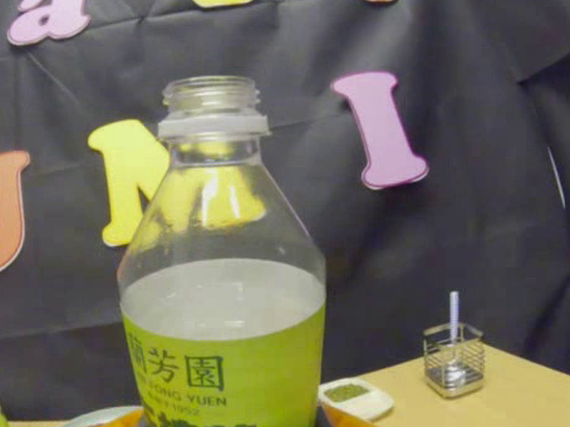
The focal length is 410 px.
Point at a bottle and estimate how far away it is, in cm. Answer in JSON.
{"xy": [221, 266], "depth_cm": 9.8}
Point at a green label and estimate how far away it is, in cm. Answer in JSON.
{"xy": [227, 389], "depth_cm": 9.8}
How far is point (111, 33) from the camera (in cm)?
81.2
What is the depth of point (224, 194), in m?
0.103
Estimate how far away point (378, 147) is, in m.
0.802
